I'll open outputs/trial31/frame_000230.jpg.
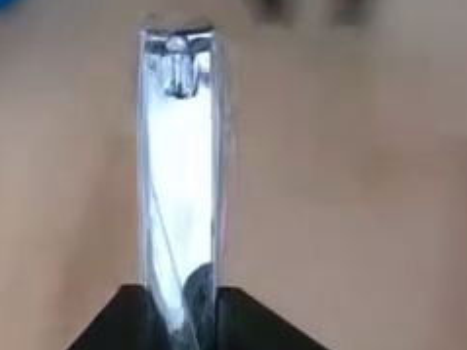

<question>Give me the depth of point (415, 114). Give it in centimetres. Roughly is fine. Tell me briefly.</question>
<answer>Measured from the camera, point (415, 114) is 24 cm away.</answer>
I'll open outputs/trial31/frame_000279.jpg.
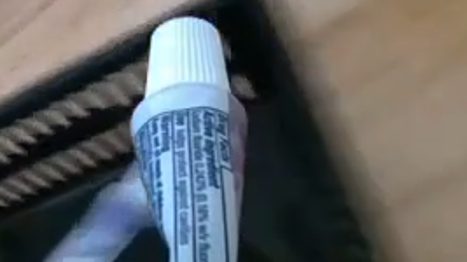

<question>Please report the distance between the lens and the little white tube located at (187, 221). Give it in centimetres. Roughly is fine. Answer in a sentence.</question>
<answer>The little white tube located at (187, 221) lies at roughly 8 cm from the camera.</answer>
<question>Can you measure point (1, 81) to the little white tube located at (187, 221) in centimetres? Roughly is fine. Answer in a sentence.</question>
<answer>The Euclidean distance from point (1, 81) to the little white tube located at (187, 221) measures 19 cm.</answer>
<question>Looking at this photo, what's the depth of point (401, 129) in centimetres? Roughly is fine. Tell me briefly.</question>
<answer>In camera coordinates, point (401, 129) has a depth of 19 cm.</answer>
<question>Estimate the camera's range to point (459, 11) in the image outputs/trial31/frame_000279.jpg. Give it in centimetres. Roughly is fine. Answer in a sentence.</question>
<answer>Point (459, 11) in the image outputs/trial31/frame_000279.jpg is at a depth of 19 cm.</answer>
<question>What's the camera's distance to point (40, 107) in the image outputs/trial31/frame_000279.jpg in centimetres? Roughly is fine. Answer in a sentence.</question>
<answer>Point (40, 107) in the image outputs/trial31/frame_000279.jpg is at a depth of 17 cm.</answer>
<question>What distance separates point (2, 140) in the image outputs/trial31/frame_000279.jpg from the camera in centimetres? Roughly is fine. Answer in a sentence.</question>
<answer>The scene depth at point (2, 140) in the image outputs/trial31/frame_000279.jpg is 17 cm.</answer>
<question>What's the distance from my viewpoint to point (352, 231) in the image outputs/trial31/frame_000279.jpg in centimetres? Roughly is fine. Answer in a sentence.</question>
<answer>The scene depth at point (352, 231) in the image outputs/trial31/frame_000279.jpg is 14 cm.</answer>
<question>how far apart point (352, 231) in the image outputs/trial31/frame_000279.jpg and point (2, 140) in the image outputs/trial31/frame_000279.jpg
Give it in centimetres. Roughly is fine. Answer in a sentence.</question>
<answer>The distance separating point (352, 231) in the image outputs/trial31/frame_000279.jpg and point (2, 140) in the image outputs/trial31/frame_000279.jpg is roughly 11 cm.</answer>
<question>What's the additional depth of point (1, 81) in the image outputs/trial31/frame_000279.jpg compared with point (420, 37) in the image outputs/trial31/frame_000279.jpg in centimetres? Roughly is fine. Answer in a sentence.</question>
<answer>Measured from the camera, point (1, 81) in the image outputs/trial31/frame_000279.jpg sits behind point (420, 37) in the image outputs/trial31/frame_000279.jpg by 5 cm.</answer>
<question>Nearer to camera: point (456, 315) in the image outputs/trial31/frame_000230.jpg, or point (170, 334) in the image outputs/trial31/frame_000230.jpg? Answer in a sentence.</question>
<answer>The nearer to the camera, of point (456, 315) in the image outputs/trial31/frame_000230.jpg and point (170, 334) in the image outputs/trial31/frame_000230.jpg, is point (170, 334) in the image outputs/trial31/frame_000230.jpg.</answer>
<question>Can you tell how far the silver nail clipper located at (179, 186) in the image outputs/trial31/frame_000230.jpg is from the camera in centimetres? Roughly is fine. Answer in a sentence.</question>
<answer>From where the picture was taken, the silver nail clipper located at (179, 186) in the image outputs/trial31/frame_000230.jpg is about 10 cm away.</answer>
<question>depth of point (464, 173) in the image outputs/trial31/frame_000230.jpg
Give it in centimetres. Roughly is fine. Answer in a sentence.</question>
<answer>Along the camera's viewing axis, point (464, 173) in the image outputs/trial31/frame_000230.jpg is 23 cm out.</answer>
